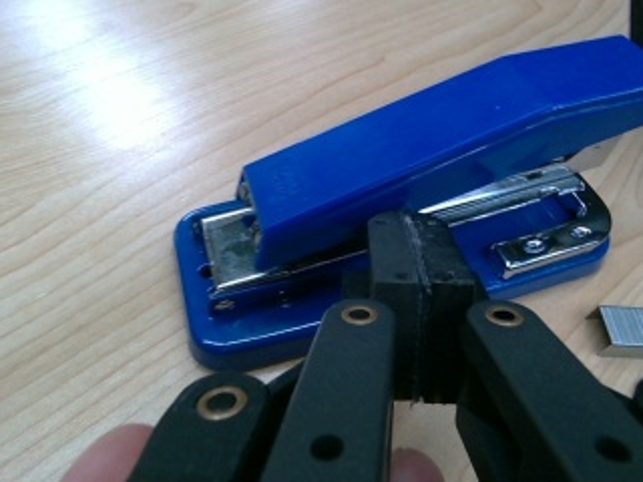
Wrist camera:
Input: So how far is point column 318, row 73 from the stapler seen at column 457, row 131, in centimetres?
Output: 11.7 centimetres.
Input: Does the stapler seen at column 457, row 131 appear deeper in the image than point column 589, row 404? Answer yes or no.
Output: Yes.
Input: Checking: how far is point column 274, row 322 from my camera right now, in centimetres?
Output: 11.0 centimetres.
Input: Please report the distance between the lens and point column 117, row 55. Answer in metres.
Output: 0.198 metres.
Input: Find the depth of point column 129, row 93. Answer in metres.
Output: 0.181 metres.
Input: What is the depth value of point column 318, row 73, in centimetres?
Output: 19.8 centimetres.
